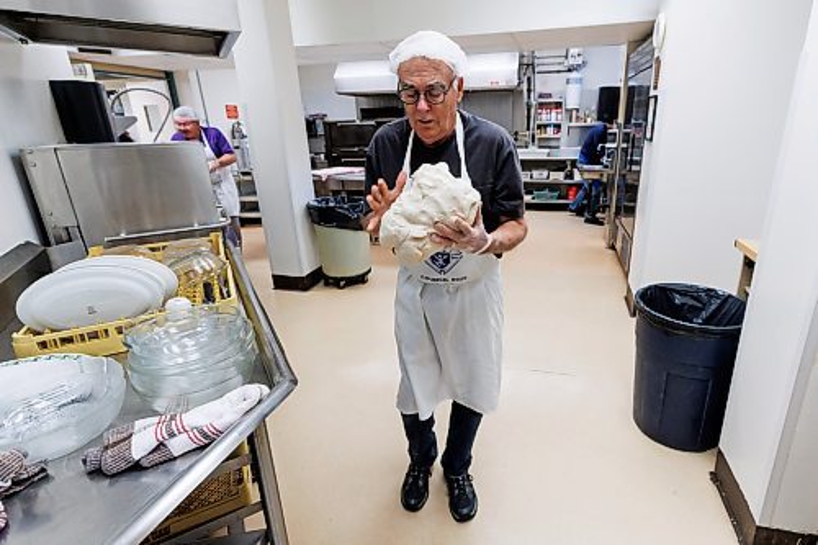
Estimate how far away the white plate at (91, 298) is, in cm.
107.1
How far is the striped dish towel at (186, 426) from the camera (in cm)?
70.9
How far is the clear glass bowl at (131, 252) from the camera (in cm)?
164.7
